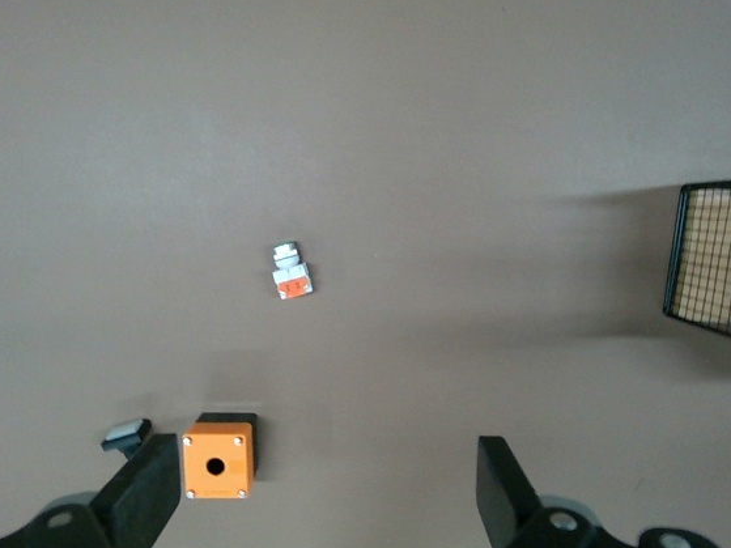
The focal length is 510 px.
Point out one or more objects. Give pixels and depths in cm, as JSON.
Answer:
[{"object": "orange box", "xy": [217, 462], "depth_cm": 58.2}, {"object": "orange-red block", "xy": [290, 272], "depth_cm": 57.7}]

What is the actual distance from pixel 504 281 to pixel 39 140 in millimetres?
570

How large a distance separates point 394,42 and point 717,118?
1.264 ft

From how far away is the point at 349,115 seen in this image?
1.913 ft

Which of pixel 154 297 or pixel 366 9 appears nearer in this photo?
pixel 366 9

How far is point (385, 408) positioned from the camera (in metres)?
0.628

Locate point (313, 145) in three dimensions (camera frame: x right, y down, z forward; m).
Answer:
(-0.061, -0.148, 0.587)

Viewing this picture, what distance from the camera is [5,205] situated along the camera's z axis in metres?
0.589

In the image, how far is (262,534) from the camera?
25.48 inches

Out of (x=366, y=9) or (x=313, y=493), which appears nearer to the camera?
(x=366, y=9)

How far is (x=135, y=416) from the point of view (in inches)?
24.60

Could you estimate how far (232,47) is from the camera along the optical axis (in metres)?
0.571

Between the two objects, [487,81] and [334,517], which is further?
[334,517]

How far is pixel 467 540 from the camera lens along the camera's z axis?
0.651 metres

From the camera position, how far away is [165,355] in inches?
24.23

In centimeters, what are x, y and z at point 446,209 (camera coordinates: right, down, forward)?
(9.5, -7.5, 59.8)

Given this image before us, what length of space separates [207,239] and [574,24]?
0.491 meters

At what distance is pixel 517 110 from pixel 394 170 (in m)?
0.157
